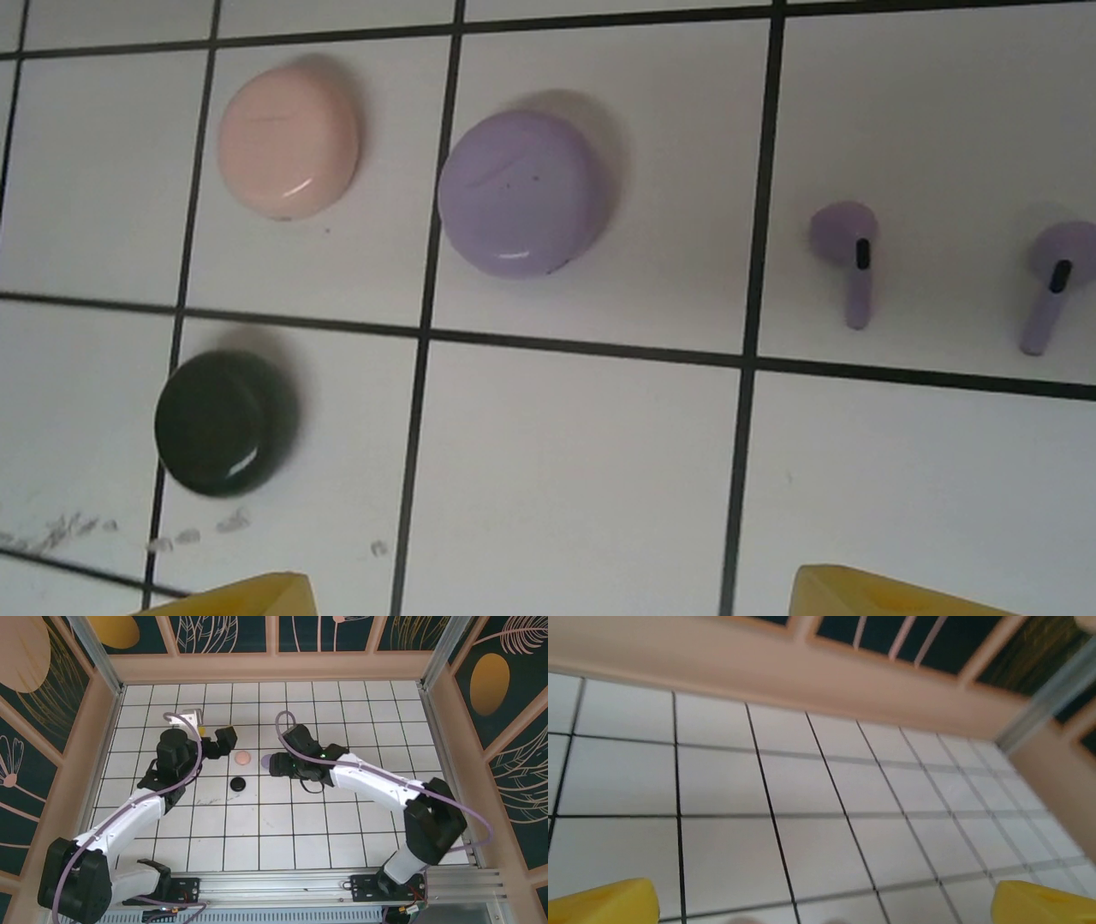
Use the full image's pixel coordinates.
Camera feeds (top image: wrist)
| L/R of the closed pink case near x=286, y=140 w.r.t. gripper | left |
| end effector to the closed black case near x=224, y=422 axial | 12.7 cm |
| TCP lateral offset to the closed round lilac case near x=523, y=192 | left 0.6 cm |
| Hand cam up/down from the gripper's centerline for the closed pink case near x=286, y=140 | up |
